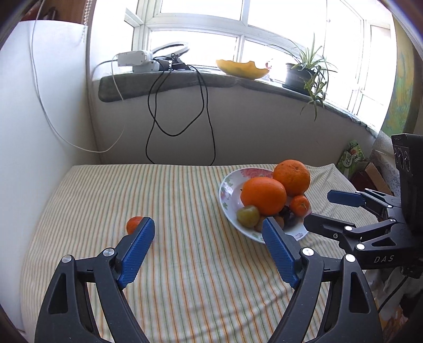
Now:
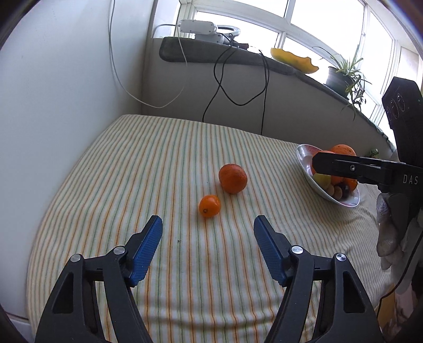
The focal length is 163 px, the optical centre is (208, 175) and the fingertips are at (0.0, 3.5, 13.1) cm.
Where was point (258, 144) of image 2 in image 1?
[186, 180]
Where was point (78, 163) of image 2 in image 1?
[39, 222]
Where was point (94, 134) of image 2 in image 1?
[49, 192]
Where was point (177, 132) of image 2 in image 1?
[108, 182]
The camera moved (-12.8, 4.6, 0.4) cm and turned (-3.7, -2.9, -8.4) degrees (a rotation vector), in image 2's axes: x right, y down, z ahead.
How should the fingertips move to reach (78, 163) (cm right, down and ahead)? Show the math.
Match in image 1: (39, 222)
Lens distortion: too large to triangulate
Depth by eye ≈ 18.8 cm
Right of the camera ≈ -19.6 cm
Down from the camera ≈ -1.7 cm
From the fingertips = (right, down, depth) − fingertips = (-19.6, -1.7, 18.8) − (0.0, 3.5, 13.1) = (-19.6, -5.2, 5.7) cm
Would closing now pinch that exact spot? no
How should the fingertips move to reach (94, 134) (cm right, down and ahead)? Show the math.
Match in image 1: (49, 192)
Lens distortion: too large to triangulate
Depth by eye ≈ 23.3 cm
Right of the camera ≈ -20.4 cm
Down from the camera ≈ -7.3 cm
From the fingertips = (right, down, depth) − fingertips = (-20.4, -7.3, 23.3) − (0.0, 3.5, 13.1) = (-20.4, -10.8, 10.2) cm
Would closing now pinch that exact spot? no
